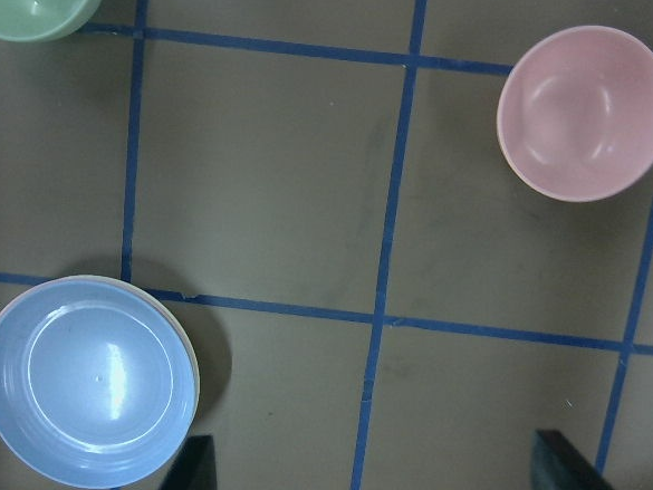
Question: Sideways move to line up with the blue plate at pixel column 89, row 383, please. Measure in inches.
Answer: Left: 10.0 in

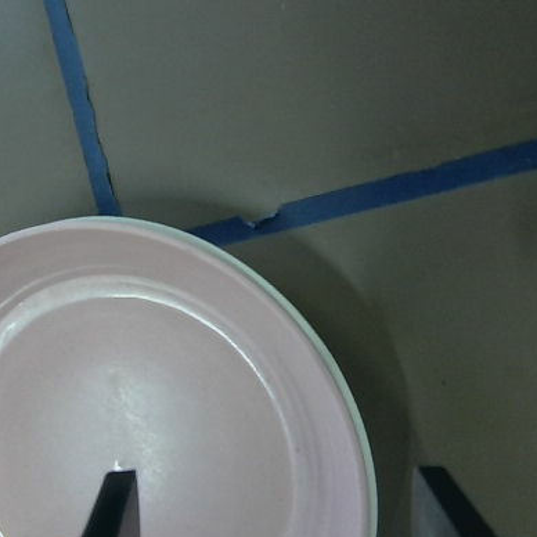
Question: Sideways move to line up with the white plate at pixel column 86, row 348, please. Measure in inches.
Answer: Left: 2.8 in

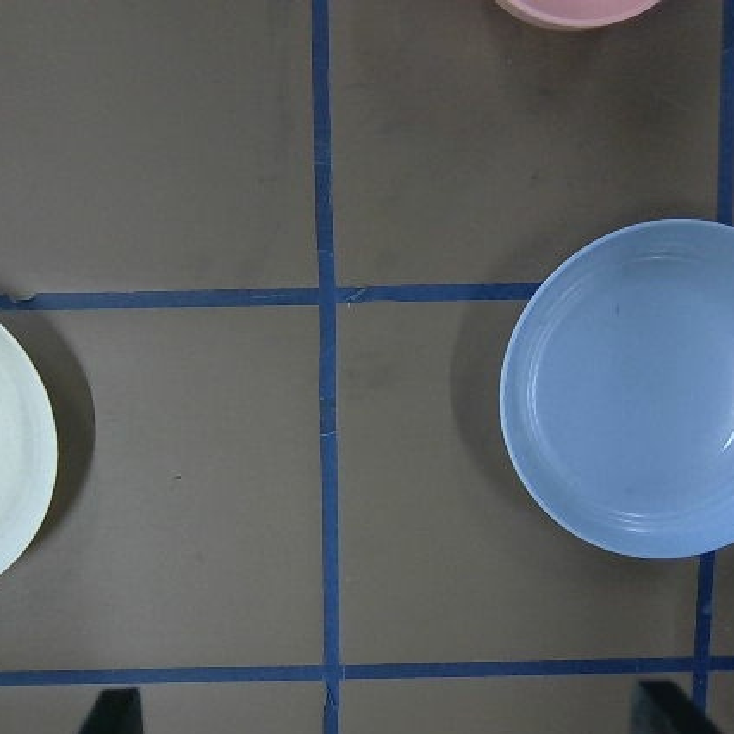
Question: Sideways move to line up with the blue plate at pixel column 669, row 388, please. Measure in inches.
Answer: Right: 7.8 in

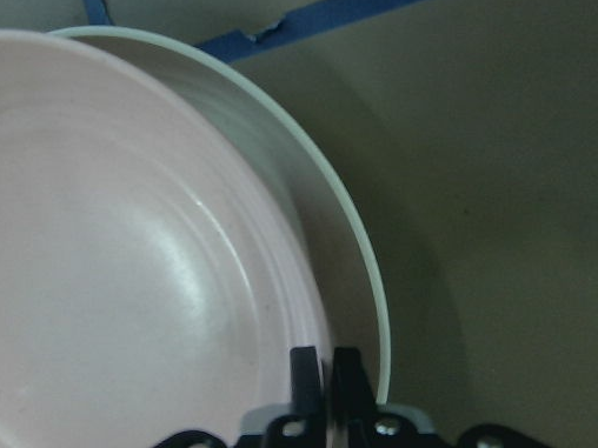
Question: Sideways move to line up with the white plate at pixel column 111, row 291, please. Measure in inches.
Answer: Left: 2.8 in

